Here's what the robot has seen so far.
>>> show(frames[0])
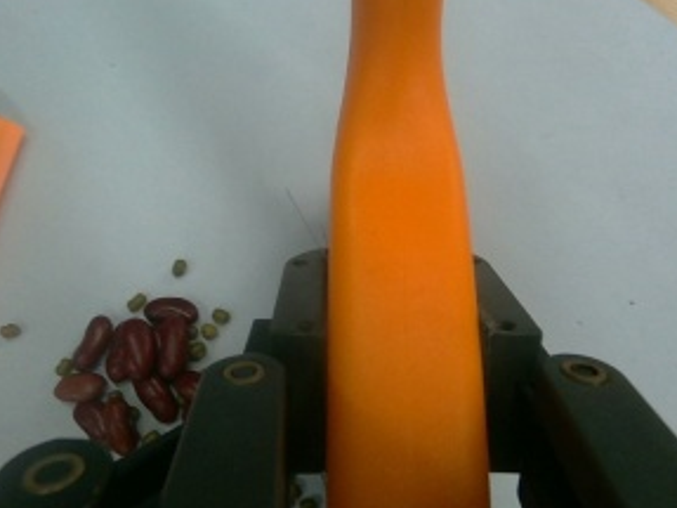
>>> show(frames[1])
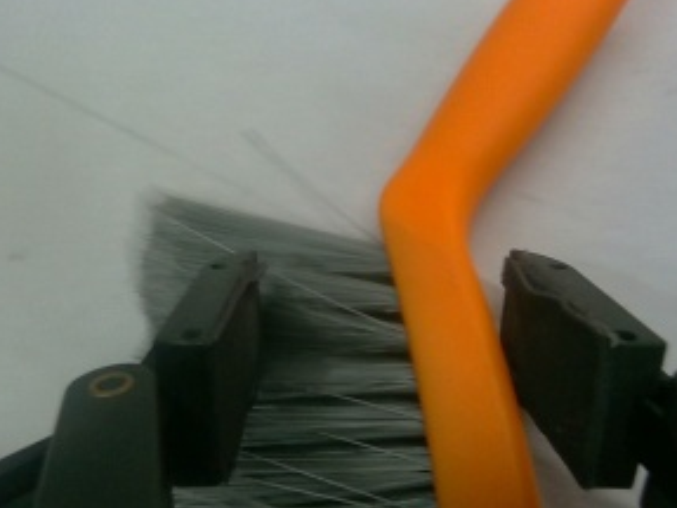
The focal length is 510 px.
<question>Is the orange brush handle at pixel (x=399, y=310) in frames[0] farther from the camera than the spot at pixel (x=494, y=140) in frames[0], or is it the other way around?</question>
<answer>The spot at pixel (x=494, y=140) in frames[0]</answer>
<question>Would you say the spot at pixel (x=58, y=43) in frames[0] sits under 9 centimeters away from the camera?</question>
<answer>No</answer>
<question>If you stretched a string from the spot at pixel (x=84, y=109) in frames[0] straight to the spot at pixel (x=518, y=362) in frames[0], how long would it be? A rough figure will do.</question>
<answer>15 centimeters</answer>
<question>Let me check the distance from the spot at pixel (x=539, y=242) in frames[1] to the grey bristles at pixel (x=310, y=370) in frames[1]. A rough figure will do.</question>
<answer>6 centimeters</answer>
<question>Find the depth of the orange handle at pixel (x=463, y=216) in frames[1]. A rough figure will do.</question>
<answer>10 centimeters</answer>
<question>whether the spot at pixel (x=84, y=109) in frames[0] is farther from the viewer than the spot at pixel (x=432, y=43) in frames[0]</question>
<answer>Yes</answer>
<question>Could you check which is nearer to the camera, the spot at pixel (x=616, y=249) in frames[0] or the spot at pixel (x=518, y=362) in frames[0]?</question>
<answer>The spot at pixel (x=518, y=362) in frames[0]</answer>
